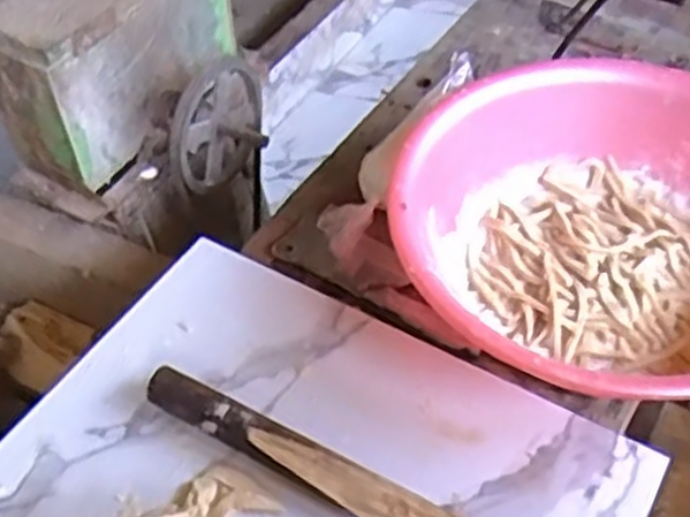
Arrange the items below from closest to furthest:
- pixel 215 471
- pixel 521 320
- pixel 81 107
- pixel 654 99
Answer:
pixel 215 471 < pixel 521 320 < pixel 654 99 < pixel 81 107

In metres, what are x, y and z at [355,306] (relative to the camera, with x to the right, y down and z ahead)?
(0.010, 0.046, 0.829)

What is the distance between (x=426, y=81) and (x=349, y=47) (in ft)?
4.64

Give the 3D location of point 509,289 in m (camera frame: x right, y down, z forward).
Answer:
(0.160, 0.030, 0.831)

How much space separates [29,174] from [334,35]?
51.36 inches

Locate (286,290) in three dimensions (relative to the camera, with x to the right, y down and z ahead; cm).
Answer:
(-5.7, 3.1, 85.3)

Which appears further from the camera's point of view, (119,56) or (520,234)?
(119,56)

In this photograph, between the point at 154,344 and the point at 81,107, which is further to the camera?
the point at 81,107

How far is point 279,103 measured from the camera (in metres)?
2.26

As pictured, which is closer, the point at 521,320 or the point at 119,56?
the point at 521,320

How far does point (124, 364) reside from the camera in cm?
79.8

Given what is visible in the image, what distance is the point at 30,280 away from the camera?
124.7 centimetres

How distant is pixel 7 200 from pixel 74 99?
9.38 inches

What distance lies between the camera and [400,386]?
770 millimetres

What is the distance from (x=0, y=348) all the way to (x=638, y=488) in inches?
35.61

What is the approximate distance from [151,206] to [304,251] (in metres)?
0.45

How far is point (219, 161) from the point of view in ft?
4.11

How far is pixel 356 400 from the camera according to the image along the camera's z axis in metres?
0.76

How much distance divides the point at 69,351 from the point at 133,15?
0.48 m

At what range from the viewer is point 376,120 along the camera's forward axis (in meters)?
1.07

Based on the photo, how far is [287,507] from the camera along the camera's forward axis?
2.295 feet

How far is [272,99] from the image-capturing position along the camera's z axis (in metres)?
2.24

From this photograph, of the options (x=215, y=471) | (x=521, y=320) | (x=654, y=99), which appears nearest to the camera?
(x=215, y=471)
